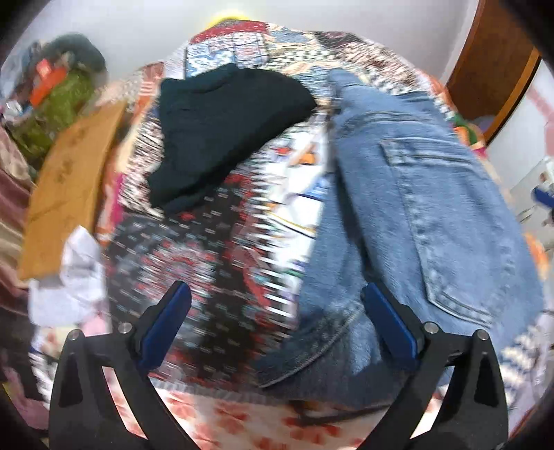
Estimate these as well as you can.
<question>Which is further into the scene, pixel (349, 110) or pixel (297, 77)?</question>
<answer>Pixel (297, 77)</answer>
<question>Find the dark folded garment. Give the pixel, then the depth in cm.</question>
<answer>(222, 135), 25.9 cm</answer>
